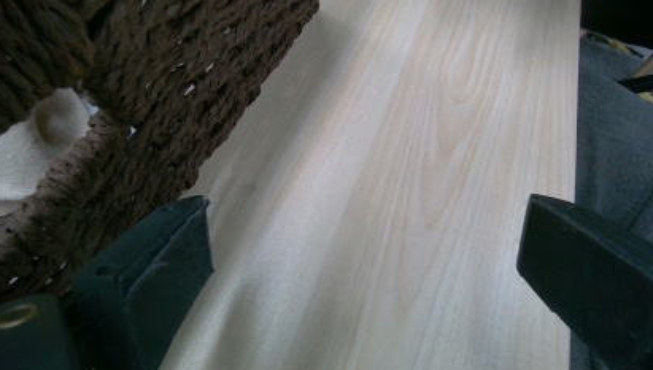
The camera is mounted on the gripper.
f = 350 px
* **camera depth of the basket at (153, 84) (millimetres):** 95
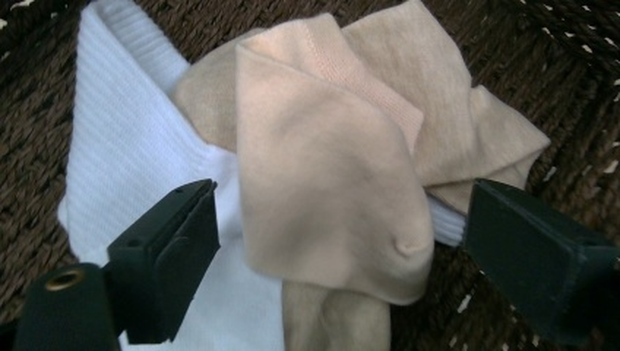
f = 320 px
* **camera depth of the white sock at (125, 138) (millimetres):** 123
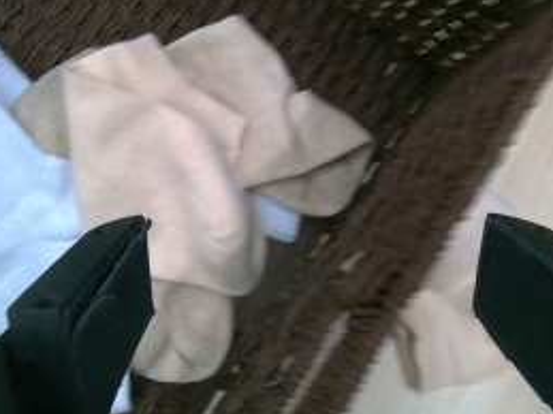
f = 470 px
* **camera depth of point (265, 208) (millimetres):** 236
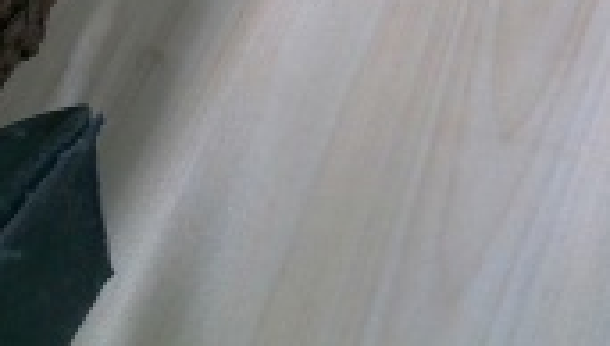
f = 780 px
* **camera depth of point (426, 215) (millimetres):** 171
